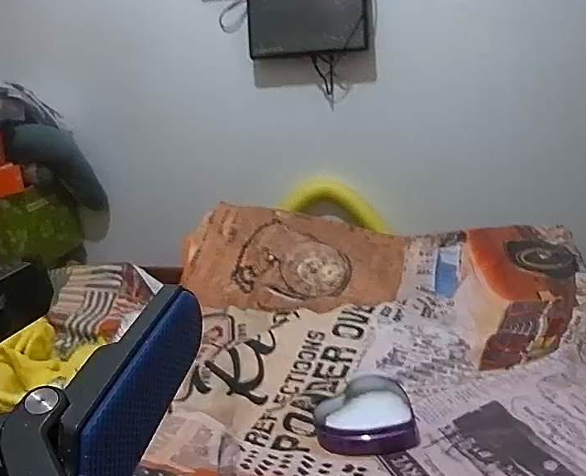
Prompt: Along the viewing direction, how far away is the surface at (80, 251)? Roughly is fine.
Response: It's about 207 cm away.

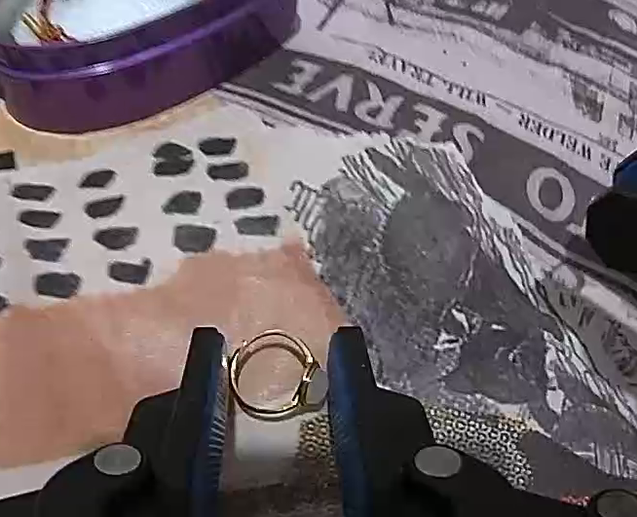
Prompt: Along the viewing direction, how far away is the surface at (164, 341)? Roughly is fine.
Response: It's about 13 cm away.

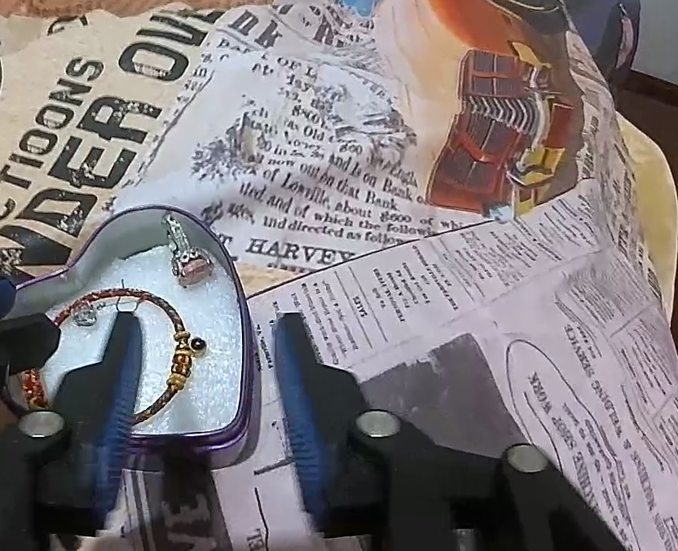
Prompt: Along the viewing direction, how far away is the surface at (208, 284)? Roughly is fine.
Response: It's about 19 cm away.

